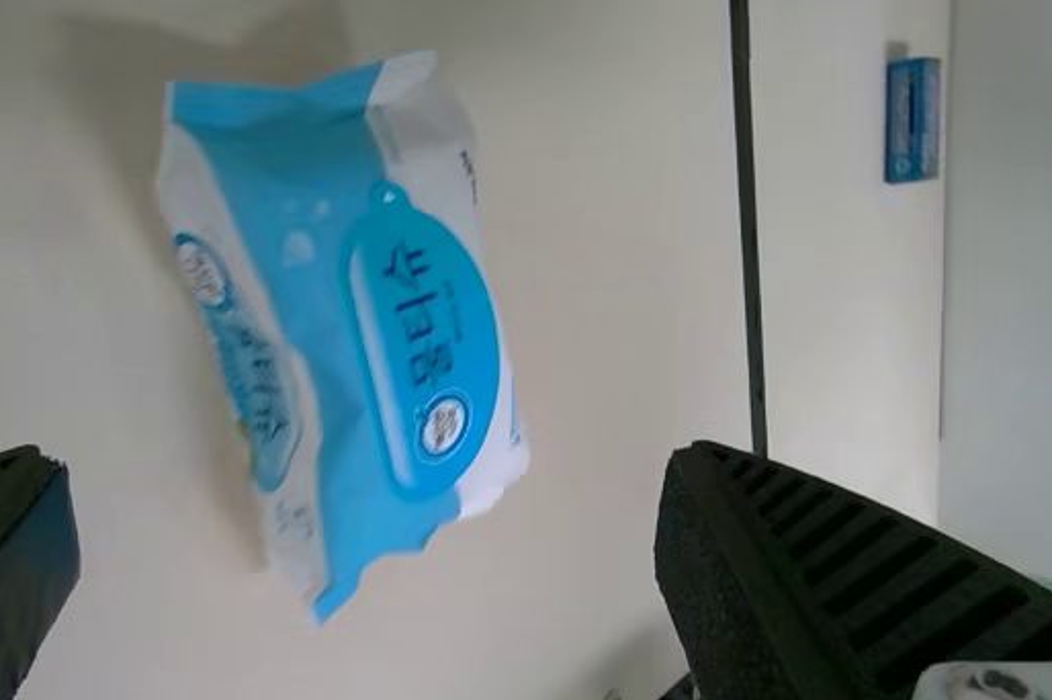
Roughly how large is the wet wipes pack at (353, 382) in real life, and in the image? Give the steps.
True size: about 11.6 cm
Opposite edges: (302, 89), (383, 553)
Size in the image = sqrt((383 - 302)^2 + (553 - 89)^2) = 471 px
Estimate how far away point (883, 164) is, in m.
0.494
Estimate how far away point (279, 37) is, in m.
0.224
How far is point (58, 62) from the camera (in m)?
0.188
